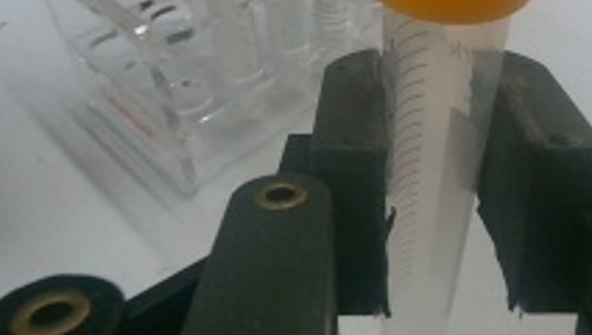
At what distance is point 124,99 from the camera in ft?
0.780

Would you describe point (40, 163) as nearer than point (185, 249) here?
No

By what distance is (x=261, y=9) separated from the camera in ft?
0.738

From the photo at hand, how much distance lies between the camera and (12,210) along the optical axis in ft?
0.800

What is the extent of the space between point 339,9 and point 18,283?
152 millimetres

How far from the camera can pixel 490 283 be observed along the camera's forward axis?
0.660ft

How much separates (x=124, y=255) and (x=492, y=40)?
18.3cm

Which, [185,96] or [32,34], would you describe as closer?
[185,96]

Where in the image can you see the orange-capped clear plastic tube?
(442, 110)

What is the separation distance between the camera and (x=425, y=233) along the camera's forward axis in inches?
3.71

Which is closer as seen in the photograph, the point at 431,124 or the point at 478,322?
the point at 431,124

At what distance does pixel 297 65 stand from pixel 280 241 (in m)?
0.186

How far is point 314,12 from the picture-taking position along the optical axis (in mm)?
244

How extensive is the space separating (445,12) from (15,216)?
218 millimetres

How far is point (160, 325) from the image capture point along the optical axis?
0.075 m

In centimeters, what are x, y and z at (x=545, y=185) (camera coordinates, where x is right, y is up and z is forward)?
(3.1, -0.2, 7.2)

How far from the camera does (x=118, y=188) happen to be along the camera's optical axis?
0.246 meters

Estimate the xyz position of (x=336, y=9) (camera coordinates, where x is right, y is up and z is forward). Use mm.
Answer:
(17, 65, 246)
